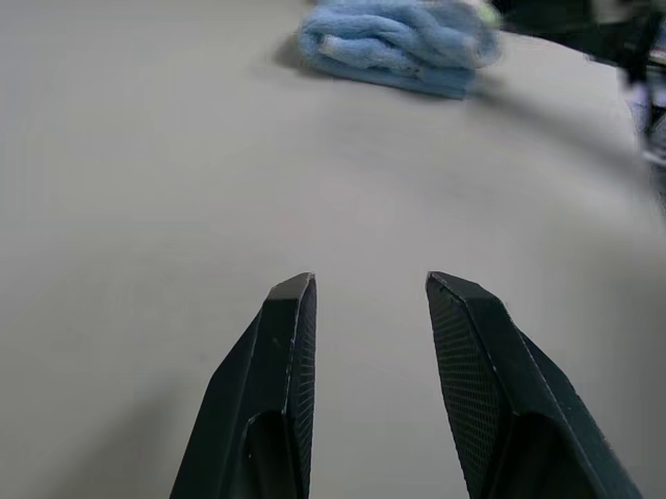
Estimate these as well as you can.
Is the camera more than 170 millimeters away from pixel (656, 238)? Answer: Yes
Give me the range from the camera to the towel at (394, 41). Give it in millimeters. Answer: 333 millimeters
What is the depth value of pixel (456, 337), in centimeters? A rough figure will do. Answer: 8 centimeters
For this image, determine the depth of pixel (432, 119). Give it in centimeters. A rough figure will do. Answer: 31 centimeters
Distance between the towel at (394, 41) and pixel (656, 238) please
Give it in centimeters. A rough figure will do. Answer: 24 centimeters
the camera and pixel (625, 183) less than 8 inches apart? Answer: No
